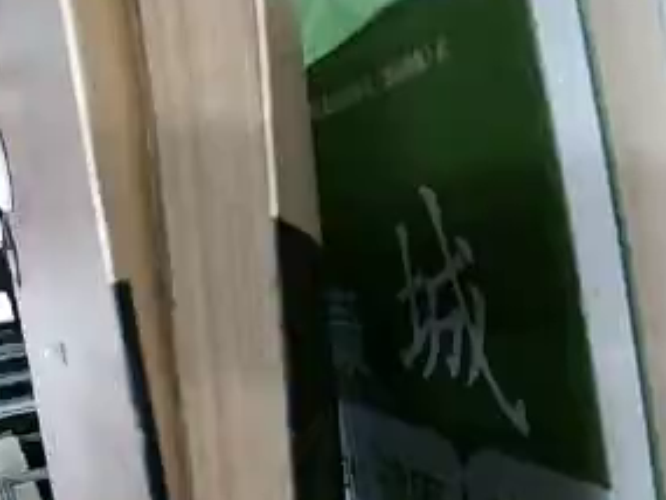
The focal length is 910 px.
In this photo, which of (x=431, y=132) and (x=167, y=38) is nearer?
(x=167, y=38)

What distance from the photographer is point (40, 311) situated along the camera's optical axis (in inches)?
57.91

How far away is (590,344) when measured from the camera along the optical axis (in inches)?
5.69

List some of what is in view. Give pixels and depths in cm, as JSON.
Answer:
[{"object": "page block", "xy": [176, 283], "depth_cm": 10.0}]

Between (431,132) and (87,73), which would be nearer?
(87,73)

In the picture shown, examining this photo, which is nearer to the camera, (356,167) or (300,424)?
(300,424)

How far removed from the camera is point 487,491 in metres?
0.185

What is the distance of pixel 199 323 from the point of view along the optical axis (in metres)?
0.101

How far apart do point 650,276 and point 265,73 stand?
7.9 cm

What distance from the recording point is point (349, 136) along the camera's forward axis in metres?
0.220

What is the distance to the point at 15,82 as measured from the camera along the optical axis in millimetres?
1299

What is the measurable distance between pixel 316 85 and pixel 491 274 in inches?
3.41

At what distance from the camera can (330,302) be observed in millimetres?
251

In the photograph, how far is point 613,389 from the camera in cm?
14.5

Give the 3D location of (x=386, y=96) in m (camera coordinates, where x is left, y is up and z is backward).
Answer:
(-0.012, 0.033, -0.197)

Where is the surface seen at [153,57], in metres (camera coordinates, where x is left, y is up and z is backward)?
(0.019, 0.021, -0.099)

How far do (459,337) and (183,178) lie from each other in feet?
0.323

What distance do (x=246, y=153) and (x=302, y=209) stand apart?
38 mm
